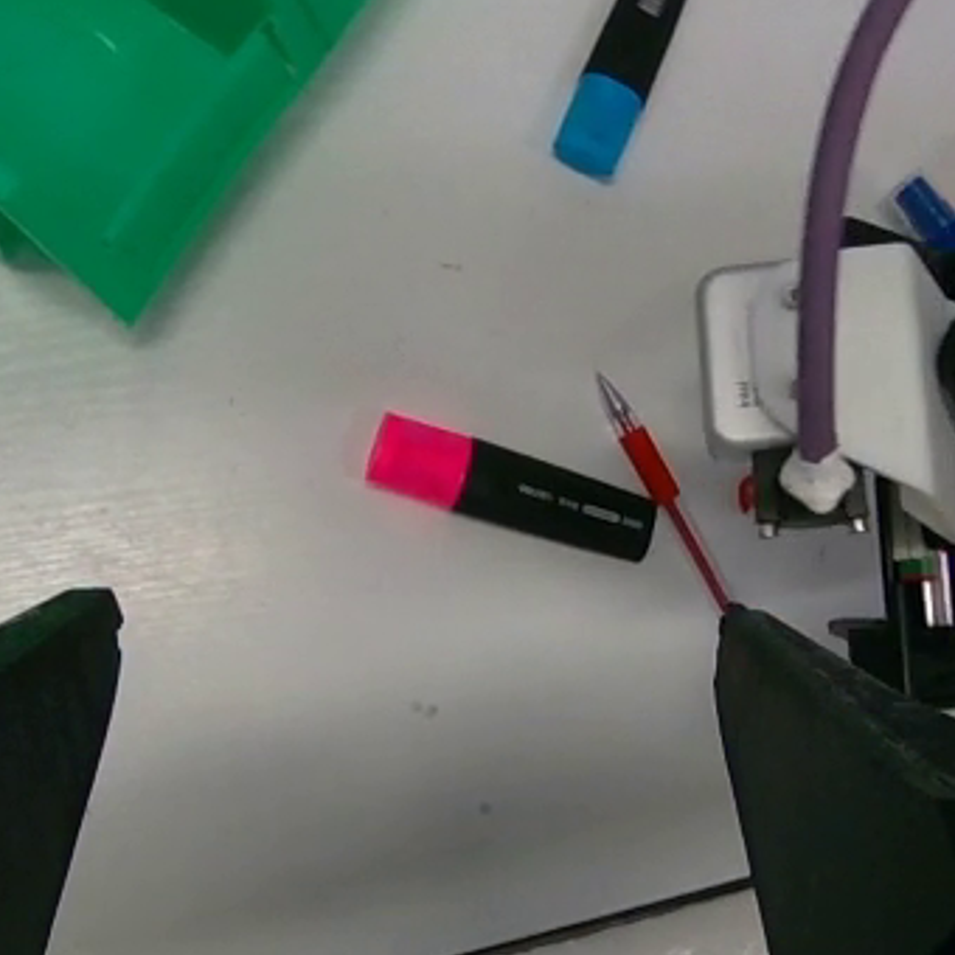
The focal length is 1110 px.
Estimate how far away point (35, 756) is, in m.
0.121
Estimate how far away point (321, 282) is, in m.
0.397
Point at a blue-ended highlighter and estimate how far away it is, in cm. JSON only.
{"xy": [624, 57], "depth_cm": 41.7}
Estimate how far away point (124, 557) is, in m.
0.371
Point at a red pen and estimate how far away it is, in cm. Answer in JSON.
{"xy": [669, 509], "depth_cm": 40.8}
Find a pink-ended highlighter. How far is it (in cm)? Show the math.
Position in the image: (506, 490)
Edges: (371, 444), (651, 538)
Size in pixels = √((651 − 371)² + (538 − 444)²) = 295 px
Real size ≈ 10.6 cm
Depth = focal length × real size ÷ size in pixels = 1110 × 10.6 ÷ 295 = 39.9 cm
